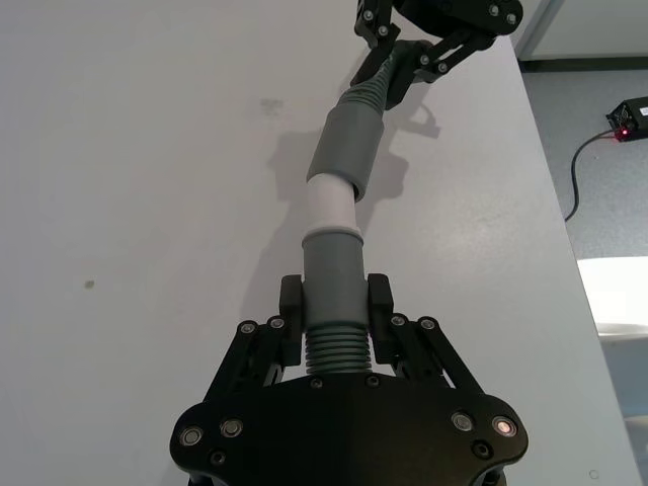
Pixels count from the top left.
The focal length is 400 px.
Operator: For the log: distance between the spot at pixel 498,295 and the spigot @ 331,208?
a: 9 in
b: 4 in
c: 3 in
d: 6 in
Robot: d
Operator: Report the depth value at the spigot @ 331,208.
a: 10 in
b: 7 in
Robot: b
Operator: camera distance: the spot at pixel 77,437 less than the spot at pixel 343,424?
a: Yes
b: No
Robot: b
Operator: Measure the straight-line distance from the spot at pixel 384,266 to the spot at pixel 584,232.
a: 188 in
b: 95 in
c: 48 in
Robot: c
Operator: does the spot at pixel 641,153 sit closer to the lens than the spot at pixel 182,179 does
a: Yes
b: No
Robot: b
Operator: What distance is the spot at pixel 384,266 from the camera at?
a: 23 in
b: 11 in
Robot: b
